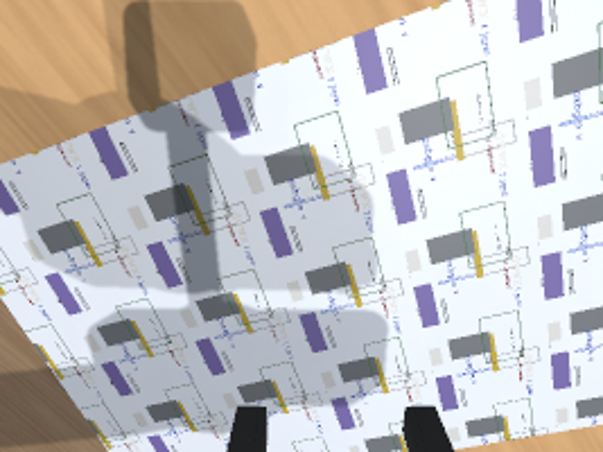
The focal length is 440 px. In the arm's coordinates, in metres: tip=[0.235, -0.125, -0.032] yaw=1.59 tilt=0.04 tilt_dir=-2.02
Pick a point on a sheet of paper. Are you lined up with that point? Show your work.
Sheet of paper: at (376, 231)
Where the gripper would land: (330, 307)
Offset right in the picture ≈ 0.019 m
Offset up in the picture ≈ 0.038 m
Picture right, in the arm's axes = (cos(yaw), sin(yaw)) = (cos(1.59), sin(1.59)) = (-0.019, 1.000)
Picture up, in the arm's axes = (-sin(yaw), cos(yaw)) = (-1.000, -0.019)
Move = offset right × picture right + offset up × picture up = 0.019 × (-0.019, 1.000) + 0.038 × (-1.000, -0.019) = (-0.038, 0.018) m
New position = tip + move = (0.235, -0.125) + (-0.038, 0.018) = (0.197, -0.107) m
Distance to move = √((-0.038)² + 0.018²) = 0.042 m
Lined up (within 0.02 m)? 0.042 ≥ 0.02, so no
